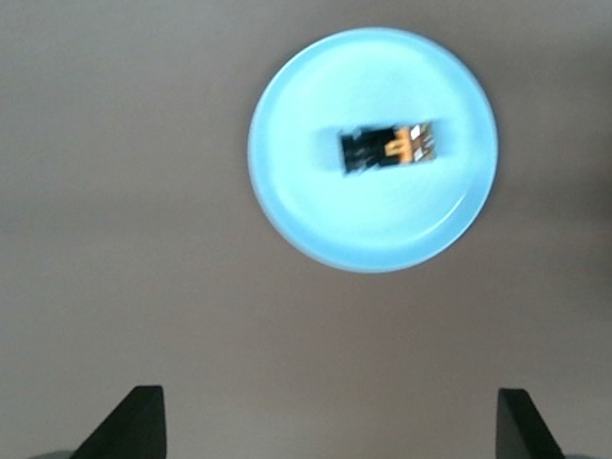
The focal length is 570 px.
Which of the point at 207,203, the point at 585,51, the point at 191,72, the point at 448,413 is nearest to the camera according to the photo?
the point at 585,51

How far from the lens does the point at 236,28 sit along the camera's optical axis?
0.423 meters

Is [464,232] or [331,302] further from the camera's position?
[331,302]

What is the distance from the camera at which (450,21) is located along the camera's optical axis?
39.9 centimetres

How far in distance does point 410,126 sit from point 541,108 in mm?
107

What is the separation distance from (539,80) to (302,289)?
10.07 inches

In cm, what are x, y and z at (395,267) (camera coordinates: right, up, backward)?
(7.3, -3.0, -45.2)

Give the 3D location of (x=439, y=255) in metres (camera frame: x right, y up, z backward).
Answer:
(0.111, -0.022, -0.463)

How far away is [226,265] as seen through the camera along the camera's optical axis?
0.491 meters

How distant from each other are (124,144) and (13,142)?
0.300 ft

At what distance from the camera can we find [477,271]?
46.3cm

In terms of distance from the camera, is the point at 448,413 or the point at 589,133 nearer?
the point at 589,133

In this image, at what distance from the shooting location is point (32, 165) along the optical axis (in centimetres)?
48.3

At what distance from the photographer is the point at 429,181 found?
437mm

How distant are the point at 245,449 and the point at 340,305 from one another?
181 mm

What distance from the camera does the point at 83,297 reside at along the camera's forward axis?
52.0 centimetres

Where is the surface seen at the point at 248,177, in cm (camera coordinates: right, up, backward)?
(-4.5, 4.3, -46.2)

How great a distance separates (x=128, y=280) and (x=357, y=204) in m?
0.211

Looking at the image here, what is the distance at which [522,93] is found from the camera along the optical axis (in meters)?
0.409

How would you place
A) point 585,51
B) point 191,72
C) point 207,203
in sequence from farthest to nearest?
point 207,203
point 191,72
point 585,51

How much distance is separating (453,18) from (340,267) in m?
0.217

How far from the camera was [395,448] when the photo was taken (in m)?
0.534

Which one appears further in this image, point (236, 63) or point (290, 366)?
point (290, 366)
